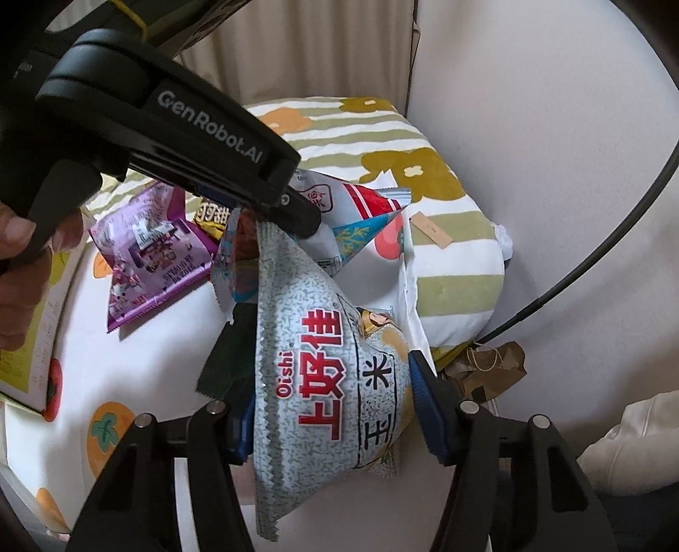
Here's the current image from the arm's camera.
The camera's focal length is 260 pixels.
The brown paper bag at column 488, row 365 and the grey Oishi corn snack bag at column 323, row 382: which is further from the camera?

The brown paper bag is further.

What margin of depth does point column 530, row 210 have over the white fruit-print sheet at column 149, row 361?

I'd say 314 millimeters.

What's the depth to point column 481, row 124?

Looks like 559 millimeters.

